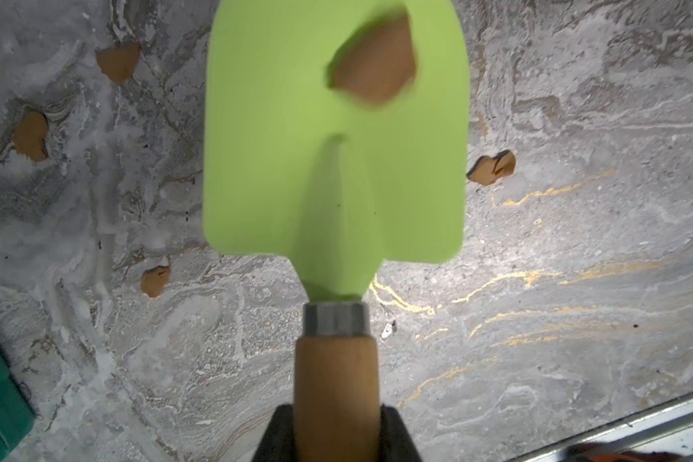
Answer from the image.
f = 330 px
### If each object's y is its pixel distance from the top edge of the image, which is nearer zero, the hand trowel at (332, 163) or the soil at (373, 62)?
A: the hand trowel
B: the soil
B

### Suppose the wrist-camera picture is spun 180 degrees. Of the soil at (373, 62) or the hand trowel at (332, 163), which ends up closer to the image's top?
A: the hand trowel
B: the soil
A

